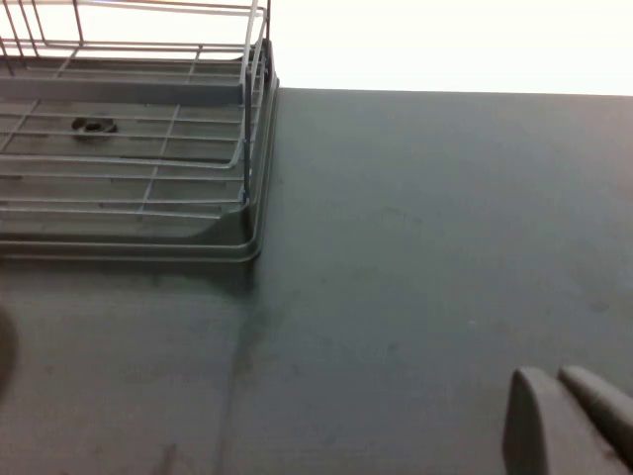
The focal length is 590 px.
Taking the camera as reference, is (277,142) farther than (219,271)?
Yes

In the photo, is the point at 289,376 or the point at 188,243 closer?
the point at 289,376

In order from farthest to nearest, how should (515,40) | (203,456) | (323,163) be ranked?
(515,40) → (323,163) → (203,456)

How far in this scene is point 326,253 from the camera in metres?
0.41

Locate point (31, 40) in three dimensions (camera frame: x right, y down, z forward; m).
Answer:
(-0.275, -0.204, 0.597)

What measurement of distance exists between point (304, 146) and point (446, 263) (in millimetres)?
170

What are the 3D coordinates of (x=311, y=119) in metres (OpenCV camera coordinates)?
(0.003, -0.116, 0.547)

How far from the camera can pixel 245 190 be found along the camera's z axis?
41.2cm

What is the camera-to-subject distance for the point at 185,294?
373mm

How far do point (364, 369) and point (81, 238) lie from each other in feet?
0.68

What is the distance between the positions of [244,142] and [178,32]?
0.912ft

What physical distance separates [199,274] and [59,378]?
105 millimetres

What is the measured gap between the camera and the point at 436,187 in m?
0.48

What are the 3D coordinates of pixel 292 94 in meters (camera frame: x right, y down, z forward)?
(-0.015, -0.146, 0.578)

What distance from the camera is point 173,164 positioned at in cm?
45.2

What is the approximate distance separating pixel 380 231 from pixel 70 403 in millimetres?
236

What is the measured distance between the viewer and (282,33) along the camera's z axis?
1.975 feet

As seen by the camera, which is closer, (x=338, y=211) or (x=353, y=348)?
(x=353, y=348)

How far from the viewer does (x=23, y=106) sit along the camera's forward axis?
0.52 m

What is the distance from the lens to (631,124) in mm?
598

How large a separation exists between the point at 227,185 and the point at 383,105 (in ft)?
0.68

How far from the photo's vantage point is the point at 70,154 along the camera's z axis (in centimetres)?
47.1

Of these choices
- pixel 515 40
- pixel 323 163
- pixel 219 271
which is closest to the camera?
pixel 219 271
